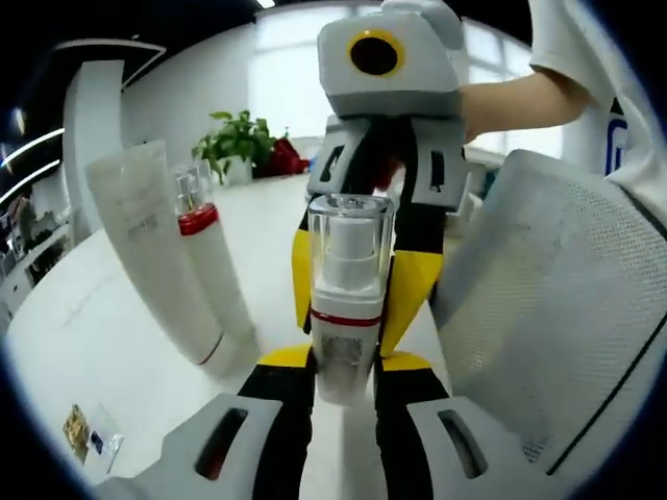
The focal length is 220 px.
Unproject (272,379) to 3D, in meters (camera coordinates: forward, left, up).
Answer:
(0.074, 0.026, -0.052)

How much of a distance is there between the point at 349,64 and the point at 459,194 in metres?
0.086

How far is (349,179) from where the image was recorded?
116 millimetres

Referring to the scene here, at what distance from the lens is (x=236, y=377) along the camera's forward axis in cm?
15.5

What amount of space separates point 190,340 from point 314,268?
11.9cm

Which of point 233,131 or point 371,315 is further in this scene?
point 233,131

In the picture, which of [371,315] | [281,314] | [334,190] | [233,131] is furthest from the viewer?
[233,131]

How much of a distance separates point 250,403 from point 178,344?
0.354ft

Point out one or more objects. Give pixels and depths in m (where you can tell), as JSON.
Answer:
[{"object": "slim white pump bottle", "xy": [214, 271], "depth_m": 0.153}, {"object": "matte white tube", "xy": [156, 260], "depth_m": 0.098}, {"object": "white table", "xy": [94, 344]}, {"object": "spray bottle", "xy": [343, 313], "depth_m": 0.080}]

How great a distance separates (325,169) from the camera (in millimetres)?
120

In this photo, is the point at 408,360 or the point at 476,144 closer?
the point at 408,360

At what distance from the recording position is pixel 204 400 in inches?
5.04

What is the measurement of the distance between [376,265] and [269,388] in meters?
0.062

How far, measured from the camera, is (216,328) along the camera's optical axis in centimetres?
15.1

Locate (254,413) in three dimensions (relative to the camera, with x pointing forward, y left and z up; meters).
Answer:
(0.051, 0.026, -0.051)

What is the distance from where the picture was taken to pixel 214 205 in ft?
0.500

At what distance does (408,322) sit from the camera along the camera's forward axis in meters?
0.085

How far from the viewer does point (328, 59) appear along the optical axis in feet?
0.280
